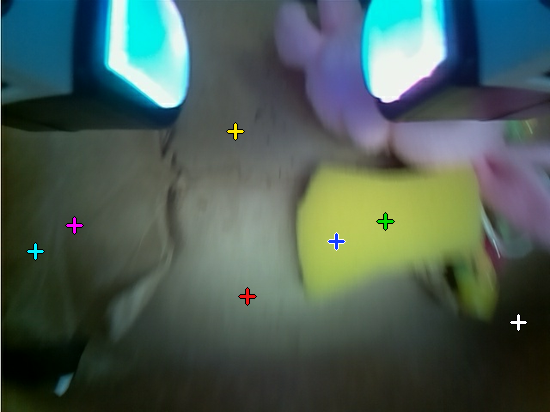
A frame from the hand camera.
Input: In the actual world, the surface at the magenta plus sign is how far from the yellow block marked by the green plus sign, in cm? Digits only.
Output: 11.7
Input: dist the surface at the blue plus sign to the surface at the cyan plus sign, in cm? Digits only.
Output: 11.4
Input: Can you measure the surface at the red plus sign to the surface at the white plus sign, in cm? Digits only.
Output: 11.0
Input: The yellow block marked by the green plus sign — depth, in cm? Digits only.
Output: 8.2
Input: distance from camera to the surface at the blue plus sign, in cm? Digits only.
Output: 8.6
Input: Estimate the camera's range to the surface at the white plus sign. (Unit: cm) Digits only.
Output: 10.5
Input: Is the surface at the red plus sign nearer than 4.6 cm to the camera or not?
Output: no
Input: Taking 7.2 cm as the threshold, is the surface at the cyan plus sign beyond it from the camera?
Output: yes
